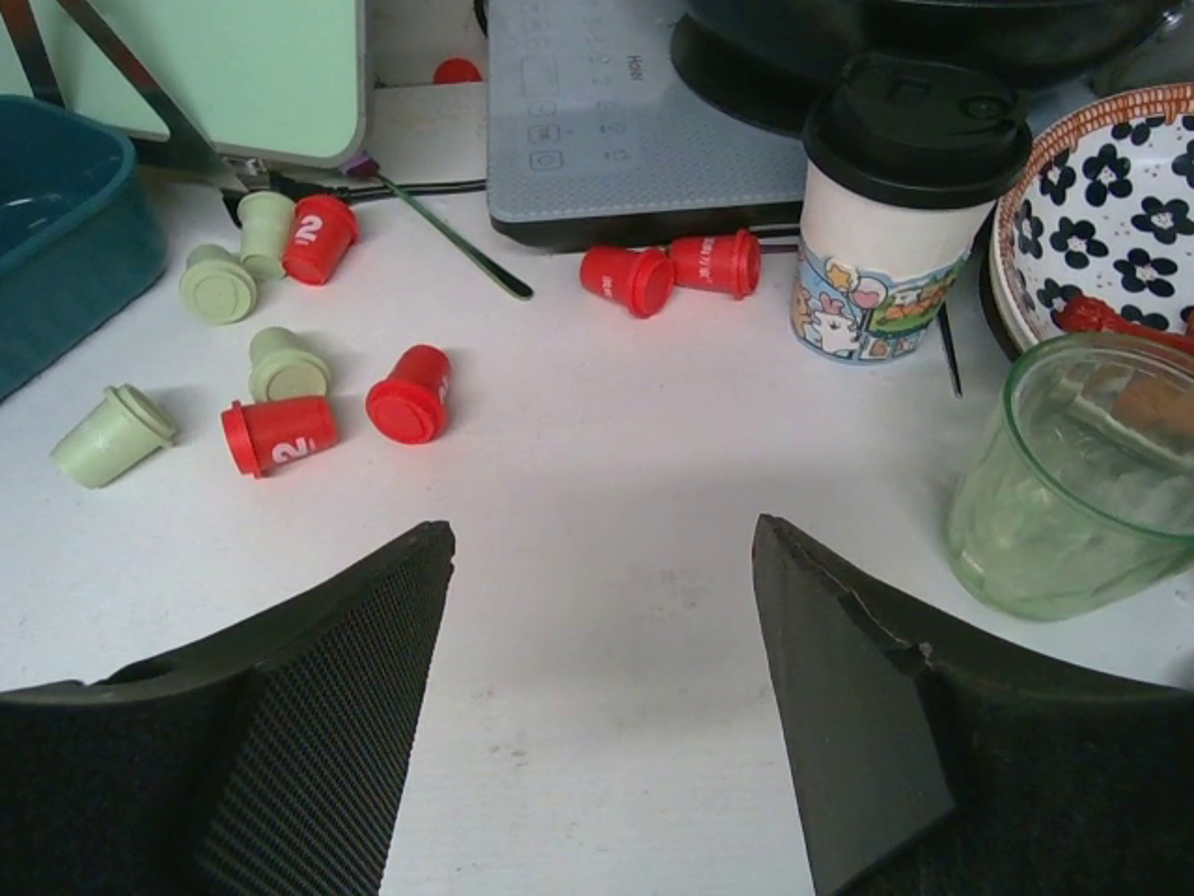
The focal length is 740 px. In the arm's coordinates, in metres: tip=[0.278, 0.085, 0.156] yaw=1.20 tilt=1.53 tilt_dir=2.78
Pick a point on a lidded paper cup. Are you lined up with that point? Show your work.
Lidded paper cup: pixel (903, 206)
Going straight down, the gripper lands at: (612, 749)
Error right in the image ≈ 0.119 m
Error up in the image ≈ 0.173 m
Image right, in the arm's axes = (cos(yaw), sin(yaw)) = (cos(1.20), sin(1.20)) = (0.362, 0.932)
Image up, in the arm's axes = (-sin(yaw), cos(yaw)) = (-0.932, 0.362)
Move = error right × image right + error up × image up = 0.119 × (0.362, 0.932) + 0.173 × (-0.932, 0.362) = (-0.118, 0.174) m
Goal = tip + move = (0.278, 0.085) + (-0.118, 0.174) = (0.160, 0.259) m
Length of the move = √((-0.118)² + 0.174²) = 0.210 m
Lined up (within 0.02 m)? 0.210 ≥ 0.02, so no
